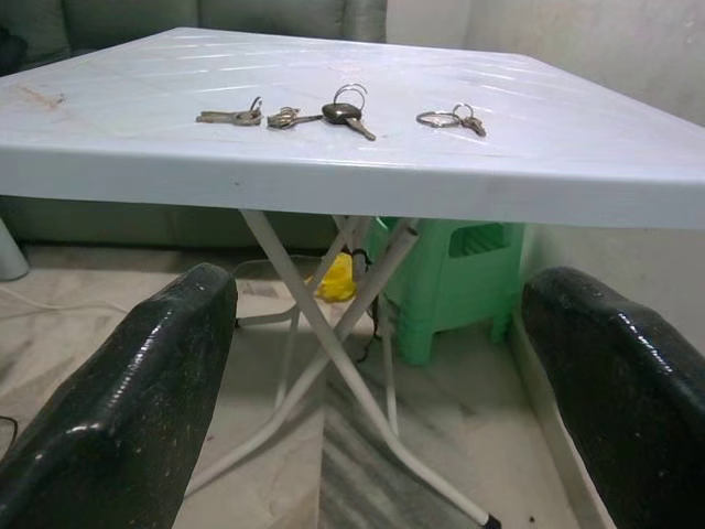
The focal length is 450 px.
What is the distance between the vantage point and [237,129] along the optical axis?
0.387 m

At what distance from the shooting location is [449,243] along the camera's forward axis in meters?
1.003

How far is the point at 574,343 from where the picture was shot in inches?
3.22

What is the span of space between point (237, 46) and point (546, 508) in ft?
3.354

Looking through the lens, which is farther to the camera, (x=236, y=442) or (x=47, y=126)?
(x=236, y=442)

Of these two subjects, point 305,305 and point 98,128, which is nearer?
point 98,128

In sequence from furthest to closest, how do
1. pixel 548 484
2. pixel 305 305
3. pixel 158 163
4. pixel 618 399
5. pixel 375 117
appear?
pixel 548 484 > pixel 305 305 > pixel 375 117 > pixel 158 163 > pixel 618 399

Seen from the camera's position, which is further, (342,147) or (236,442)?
(236,442)

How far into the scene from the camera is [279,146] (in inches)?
13.99

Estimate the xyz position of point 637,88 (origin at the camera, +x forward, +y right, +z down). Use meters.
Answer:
(0.752, 0.483, -0.293)

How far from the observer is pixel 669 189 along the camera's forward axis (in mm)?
326

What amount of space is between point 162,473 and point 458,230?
987 mm

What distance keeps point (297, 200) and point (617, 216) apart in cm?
24.4

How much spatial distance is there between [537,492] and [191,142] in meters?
0.884

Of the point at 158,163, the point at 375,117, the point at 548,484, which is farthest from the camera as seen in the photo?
the point at 548,484

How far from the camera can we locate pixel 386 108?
47.8 cm

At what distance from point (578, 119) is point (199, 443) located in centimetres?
51.3

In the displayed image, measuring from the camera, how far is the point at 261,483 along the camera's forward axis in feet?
2.811

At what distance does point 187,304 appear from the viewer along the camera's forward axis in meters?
0.076

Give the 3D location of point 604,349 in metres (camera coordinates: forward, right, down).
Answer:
(0.073, 0.041, 0.015)

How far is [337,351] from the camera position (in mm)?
677

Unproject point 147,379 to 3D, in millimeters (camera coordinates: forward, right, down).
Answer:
(61, -29, 16)
